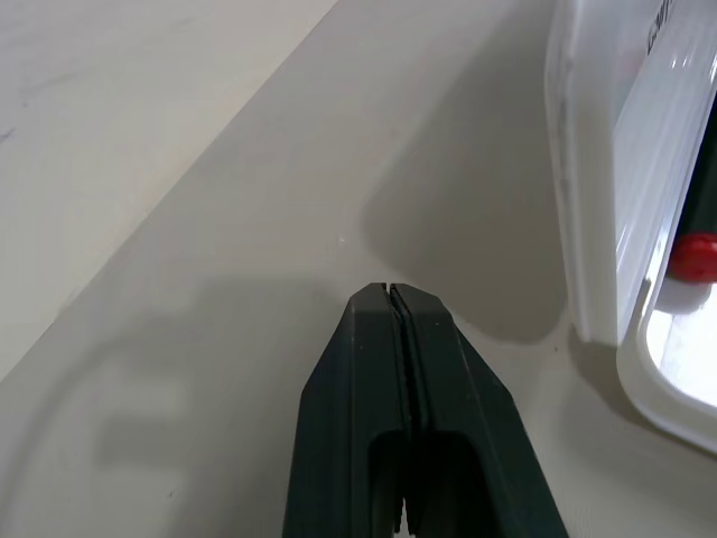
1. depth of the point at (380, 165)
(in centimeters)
18.8 centimeters
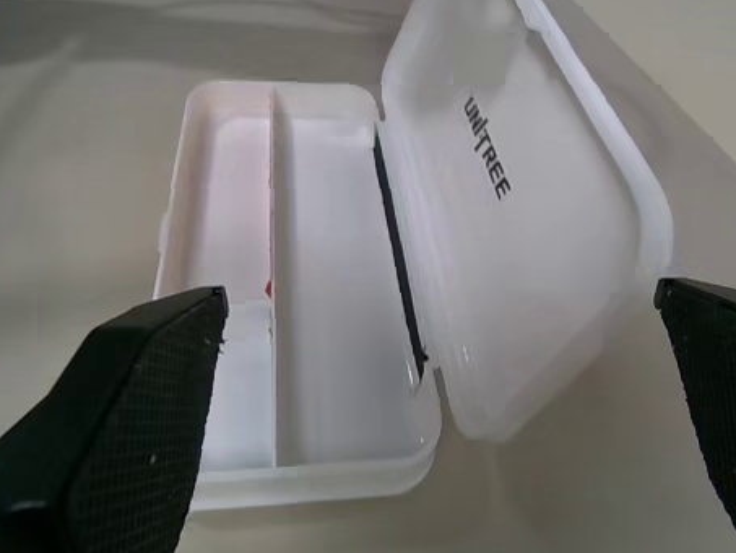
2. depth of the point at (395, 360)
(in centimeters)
22.0 centimeters
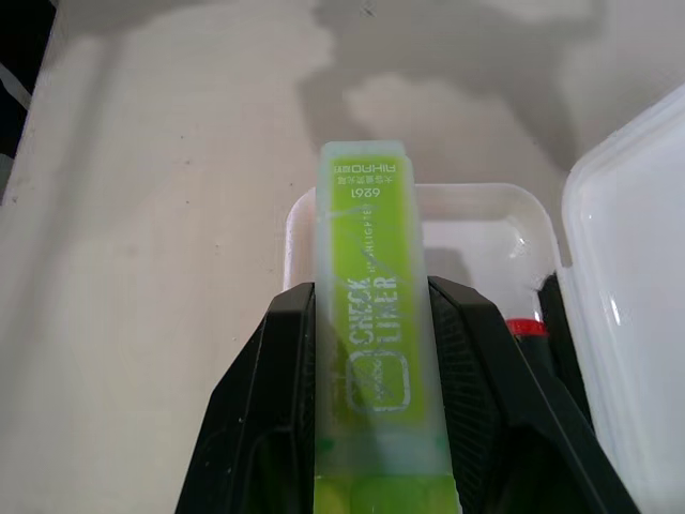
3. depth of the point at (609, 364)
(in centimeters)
12.4 centimeters
